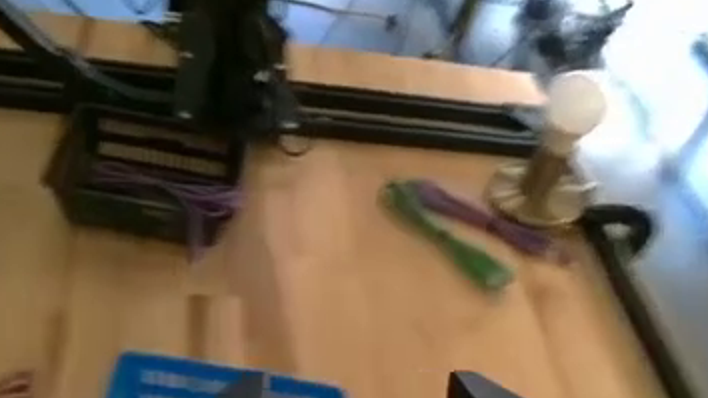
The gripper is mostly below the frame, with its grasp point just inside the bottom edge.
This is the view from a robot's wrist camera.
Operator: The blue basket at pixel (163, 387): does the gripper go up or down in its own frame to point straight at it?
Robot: down
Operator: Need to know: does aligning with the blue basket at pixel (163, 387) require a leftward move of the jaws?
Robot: yes
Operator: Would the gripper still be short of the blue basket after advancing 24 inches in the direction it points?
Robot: no
